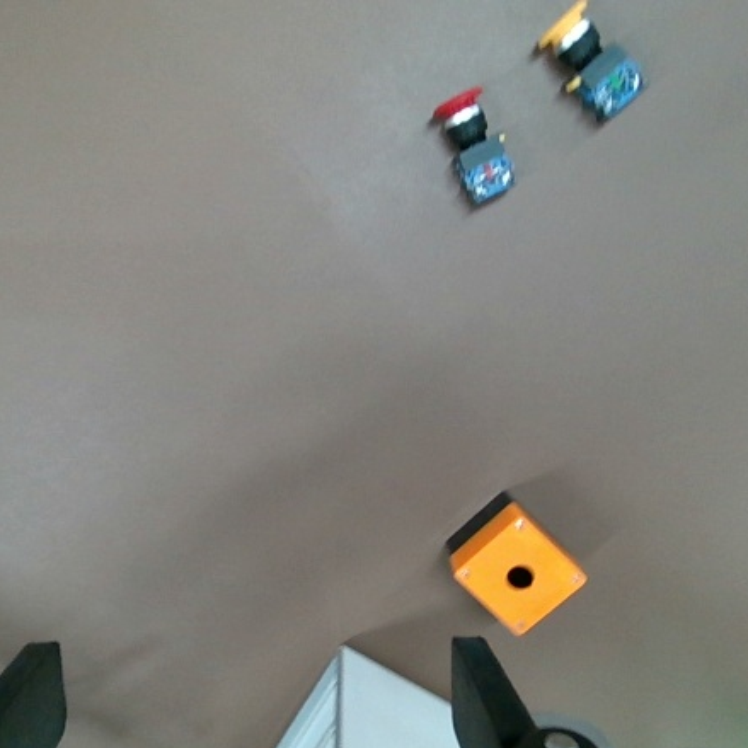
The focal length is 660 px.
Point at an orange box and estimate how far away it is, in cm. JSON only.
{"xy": [506, 561], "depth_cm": 52.0}
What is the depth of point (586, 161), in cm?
50.4
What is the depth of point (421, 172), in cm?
51.8
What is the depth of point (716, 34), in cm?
47.6
